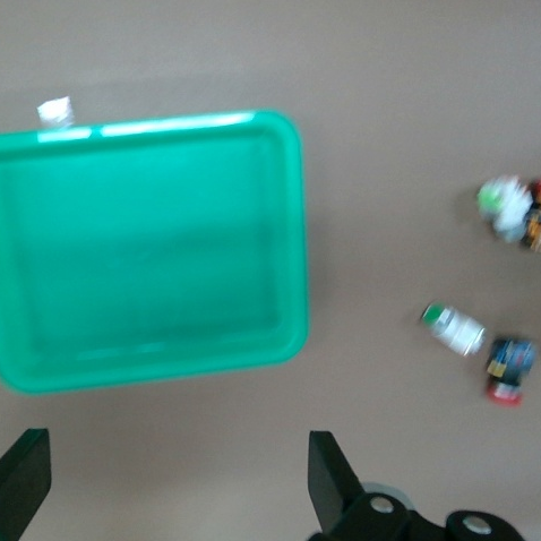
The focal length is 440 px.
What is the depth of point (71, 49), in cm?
40.7
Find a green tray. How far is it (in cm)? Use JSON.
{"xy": [135, 249], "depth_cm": 46.5}
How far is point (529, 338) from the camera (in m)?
0.544
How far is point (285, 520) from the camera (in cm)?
59.2
